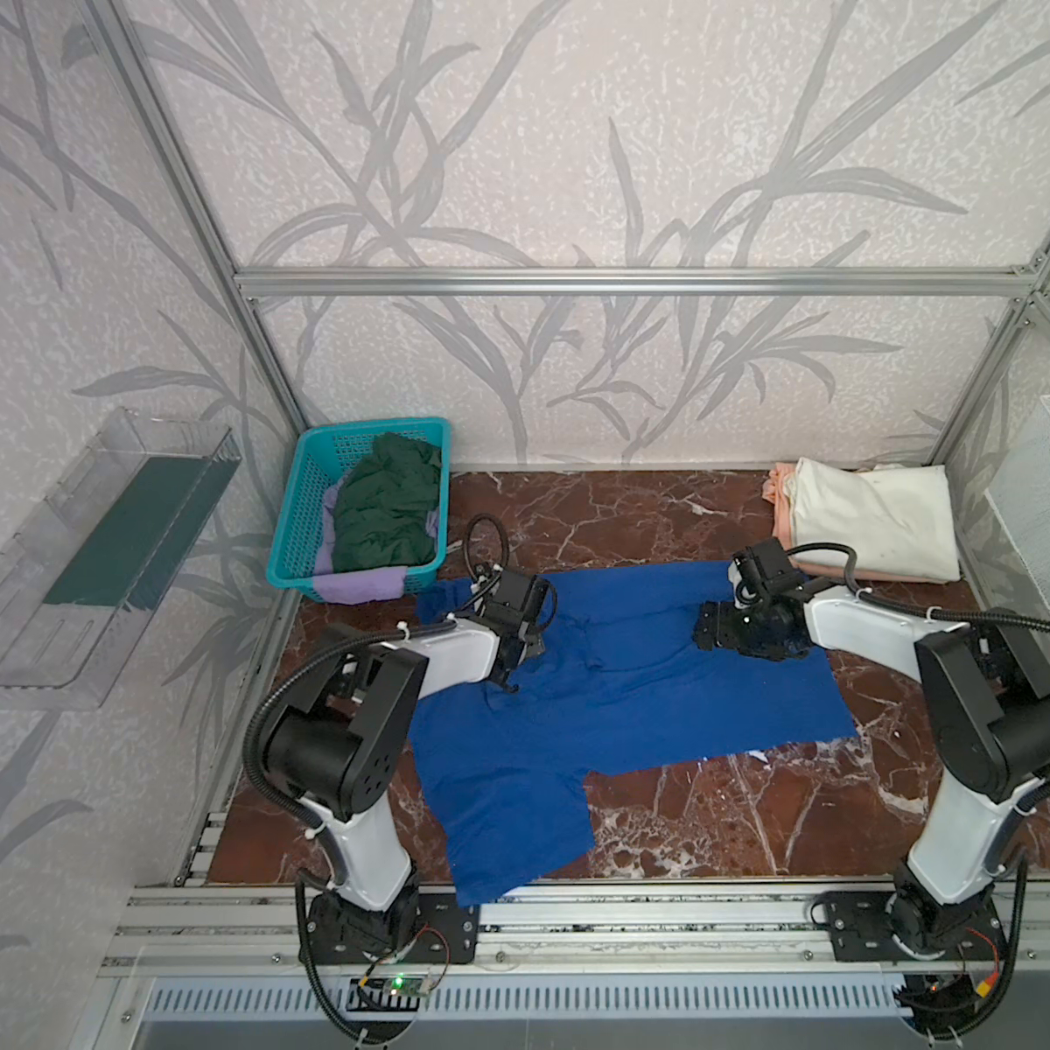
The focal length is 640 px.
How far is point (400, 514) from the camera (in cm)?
108.9
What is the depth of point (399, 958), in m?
0.722
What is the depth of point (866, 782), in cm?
86.5
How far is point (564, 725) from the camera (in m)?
0.920
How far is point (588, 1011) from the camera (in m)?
0.705
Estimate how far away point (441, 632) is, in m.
0.633
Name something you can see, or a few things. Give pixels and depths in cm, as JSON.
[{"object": "green circuit board", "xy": [371, 994], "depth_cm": 73.7}, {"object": "dark green t shirt", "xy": [385, 505], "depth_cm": 108.7}, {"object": "teal plastic laundry basket", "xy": [320, 453], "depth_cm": 117.7}, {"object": "horizontal aluminium frame bar", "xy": [968, 282], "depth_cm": 96.6}, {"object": "purple t shirt", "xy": [352, 587], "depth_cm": 94.3}]
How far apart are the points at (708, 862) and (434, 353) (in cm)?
87.2
